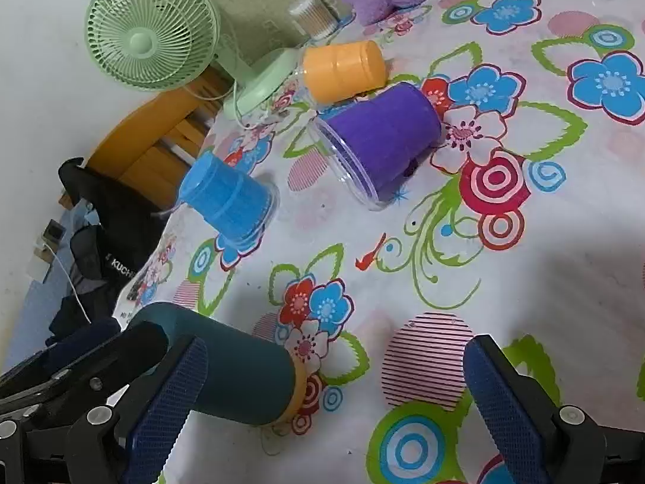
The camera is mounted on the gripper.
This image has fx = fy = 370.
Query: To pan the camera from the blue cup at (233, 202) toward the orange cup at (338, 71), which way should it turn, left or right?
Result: right
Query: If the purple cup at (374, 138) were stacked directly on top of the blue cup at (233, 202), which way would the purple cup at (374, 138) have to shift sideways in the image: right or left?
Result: left
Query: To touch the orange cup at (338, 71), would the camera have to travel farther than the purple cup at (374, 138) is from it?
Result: yes
